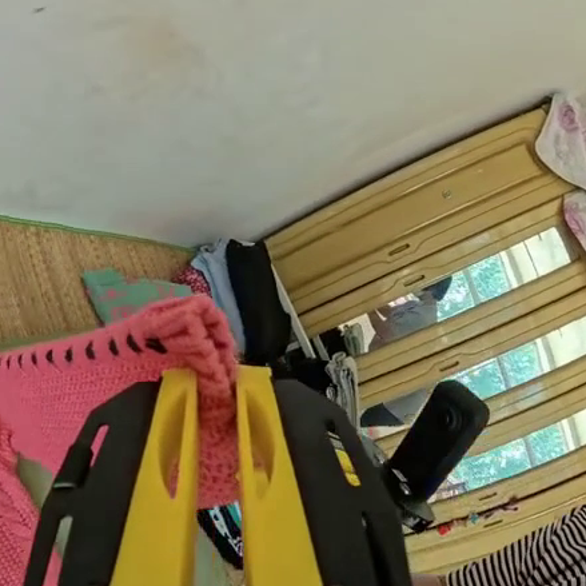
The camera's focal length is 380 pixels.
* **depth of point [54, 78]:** 17.0 inches
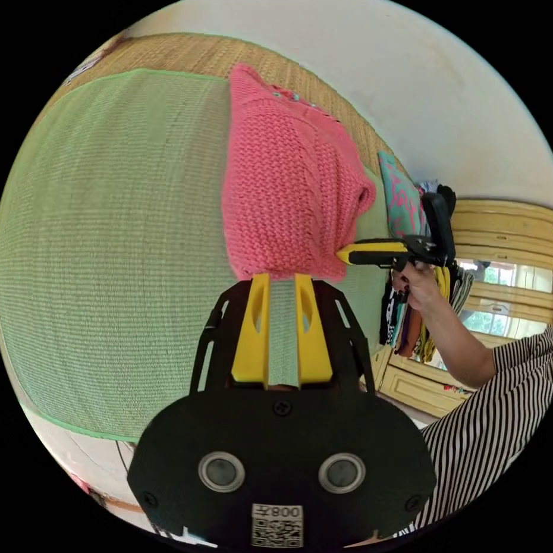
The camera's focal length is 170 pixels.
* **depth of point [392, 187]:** 18.7 inches
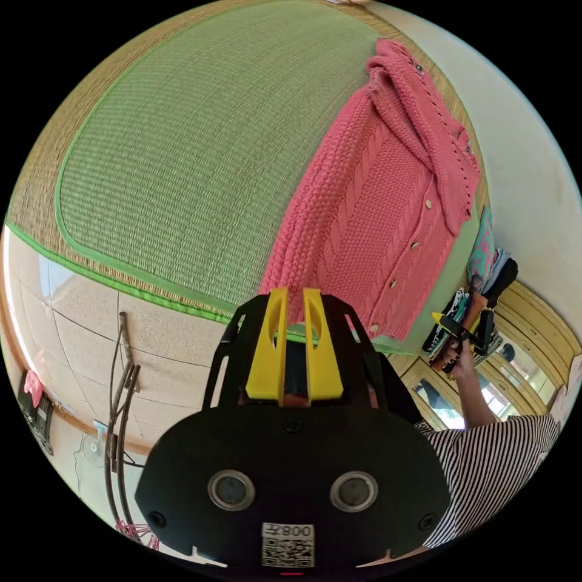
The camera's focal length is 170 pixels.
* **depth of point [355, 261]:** 9.5 inches
